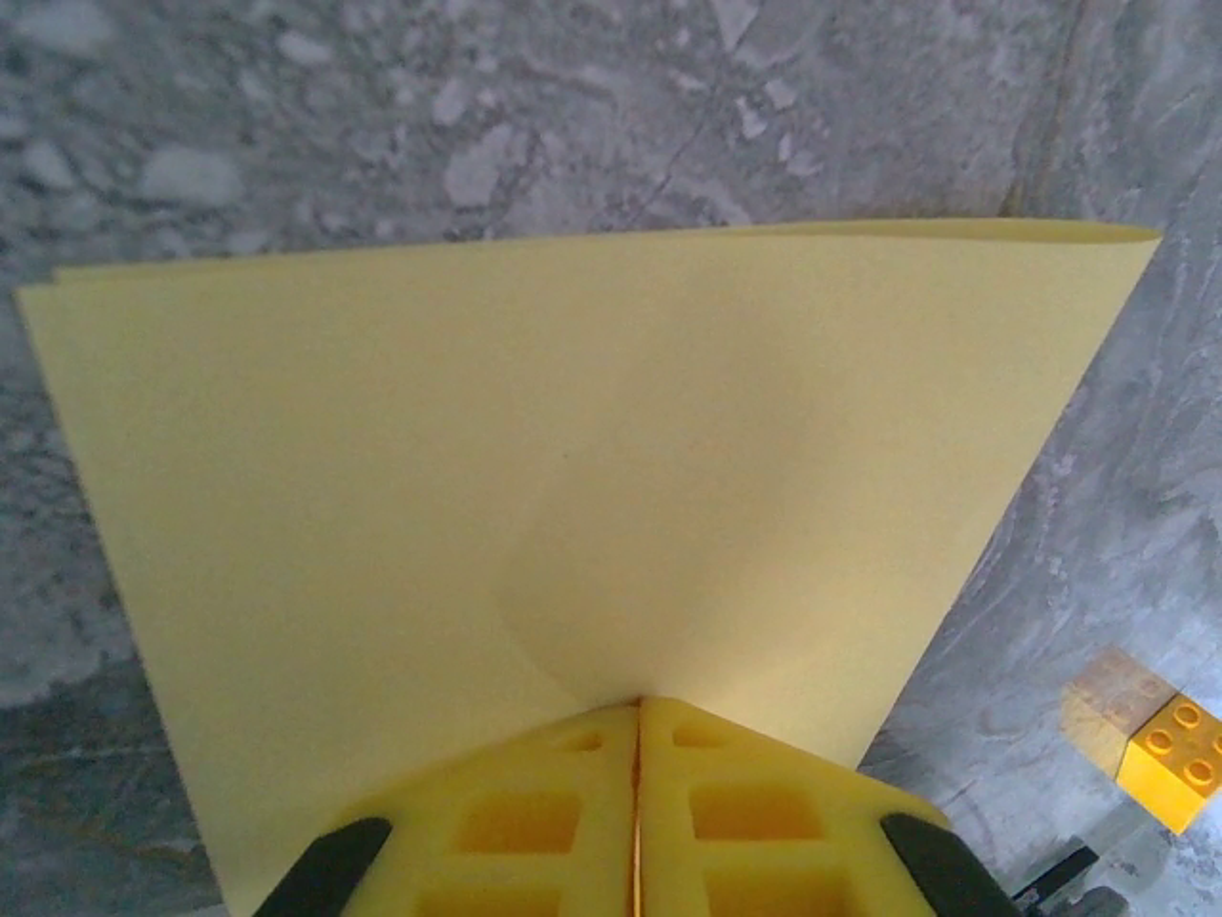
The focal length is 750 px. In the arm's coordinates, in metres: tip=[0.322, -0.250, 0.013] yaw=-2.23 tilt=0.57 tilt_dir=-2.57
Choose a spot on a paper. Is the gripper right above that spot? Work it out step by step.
Paper: at (430, 501)
Spot straight below the gripper: (629, 739)
Offset right in the picture ~ -0.019 m
Offset up in the picture ~ 0.047 m
Picture right, in the arm's axes = (cos(yaw), sin(yaw)) = (cos(-2.23), sin(-2.23)) = (-0.612, -0.790)
Picture up, in the arm's axes = (-sin(yaw), cos(yaw)) = (0.790, -0.612)
Move = offset right * picture right + offset up * picture up = -0.019 * (-0.612, -0.790) + 0.047 * (0.790, -0.612) = (0.049, -0.014) m
Target = tip + move = (0.322, -0.250) + (0.049, -0.014) = (0.371, -0.264) m
Distance to move = sqrt(0.049**2 + (-0.014)**2) = 0.051 m
Lined up (within 0.02 m)? 0.051 >= 0.02, so no
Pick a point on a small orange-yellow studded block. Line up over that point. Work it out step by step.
Small orange-yellow studded block: at (1173, 759)
Spot straight below the gripper: (629, 739)
Offset right in the picture ~ 0.256 m
Offset up in the picture ~ -0.204 m
Picture right, in the arm's axes = (cos(yaw), sin(yaw)) = (cos(-2.23), sin(-2.23)) = (-0.612, -0.790)
Picture up, in the arm's axes = (-sin(yaw), cos(yaw)) = (0.790, -0.612)
Move = offset right * picture right + offset up * picture up = 0.256 * (-0.612, -0.790) + (-0.204) * (0.790, -0.612) = (-0.318, -0.077) m
Target = tip + move = (0.322, -0.250) + (-0.318, -0.077) = (0.004, -0.327) m
Distance to move = sqrt((-0.318)**2 + (-0.077)**2) = 0.327 m
Lined up before moving (within 0.02 m)? 0.327 >= 0.02, so no
